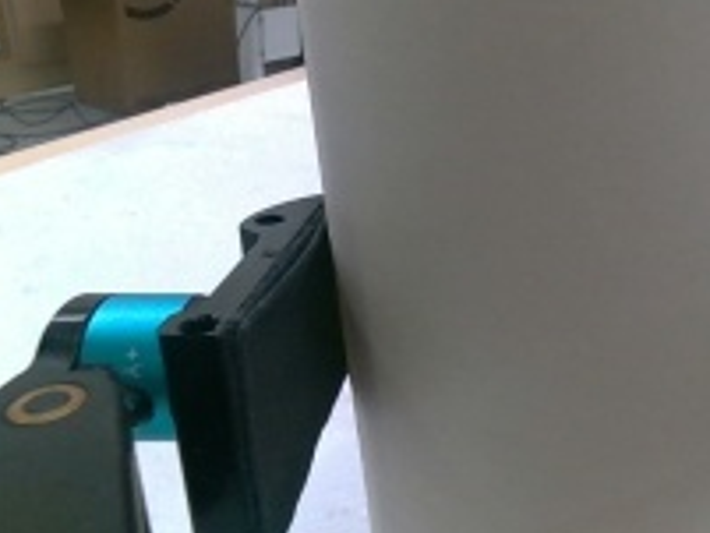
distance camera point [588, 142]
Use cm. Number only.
6.0
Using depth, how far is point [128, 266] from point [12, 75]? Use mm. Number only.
2686
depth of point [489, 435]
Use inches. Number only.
3.1
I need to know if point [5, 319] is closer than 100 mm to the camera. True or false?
false
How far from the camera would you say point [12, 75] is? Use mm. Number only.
2761
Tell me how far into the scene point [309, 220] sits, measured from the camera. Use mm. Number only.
98
